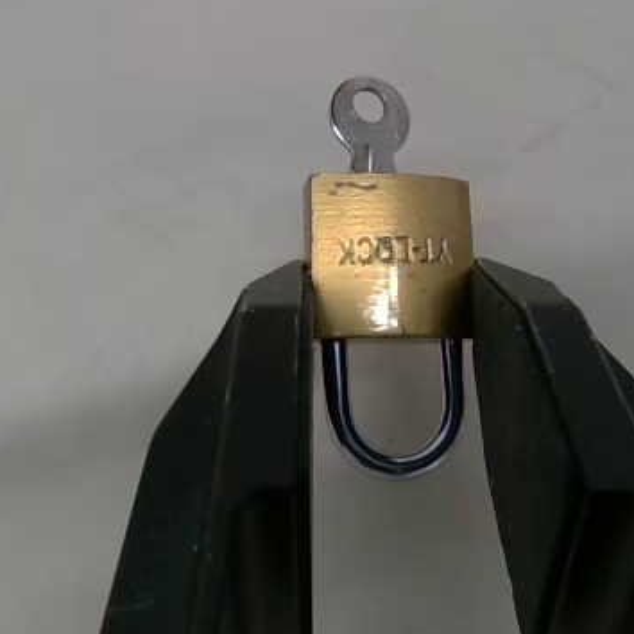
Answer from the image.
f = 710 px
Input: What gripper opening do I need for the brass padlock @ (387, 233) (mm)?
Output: 22 millimetres
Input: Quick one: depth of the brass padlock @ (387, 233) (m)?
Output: 0.101 metres
